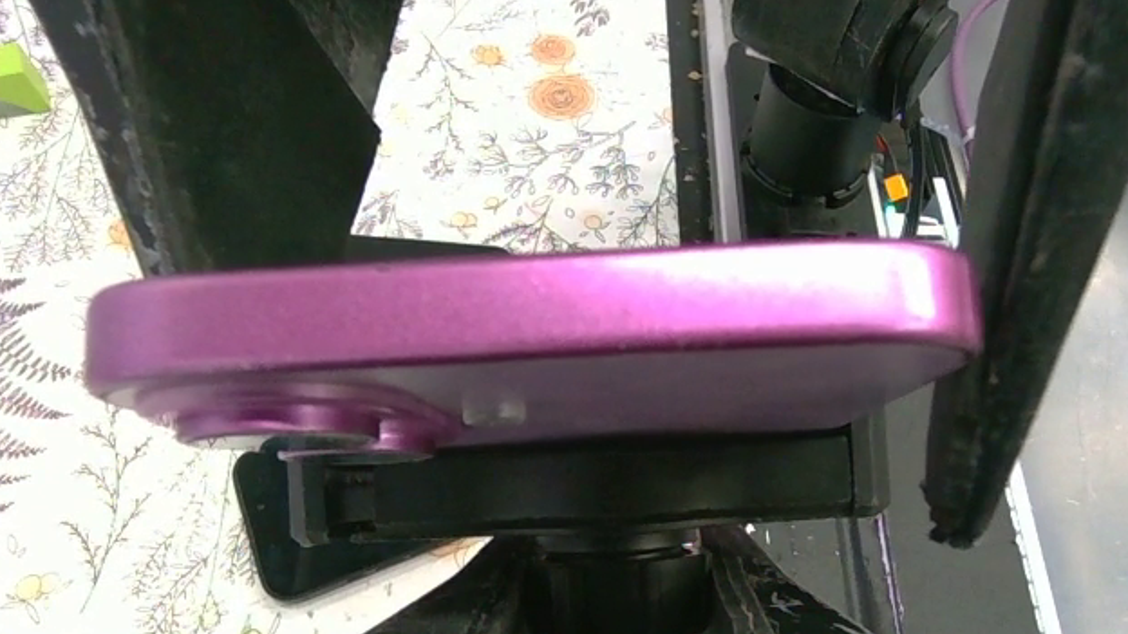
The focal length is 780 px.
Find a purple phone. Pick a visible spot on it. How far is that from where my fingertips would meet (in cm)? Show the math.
Where the fingertips would meet: pixel (630, 532), depth ~ 14.9 cm
Purple phone: pixel (411, 358), depth ~ 5.3 cm
Ahead = object depth - fingertip depth = 5.3 - 14.9 = -9.6 cm
Right of the fingertips ~ -1.4 cm
Down from the fingertips ~ -2.4 cm
Straight-line distance = sqrt(ahead**2 + right**2 + down**2) = sqrt((-9.6)**2 + (-1.4)**2 + (-2.4)**2) = 10.0 cm
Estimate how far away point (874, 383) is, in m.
0.068
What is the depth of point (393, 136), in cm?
42.8
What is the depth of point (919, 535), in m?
0.334
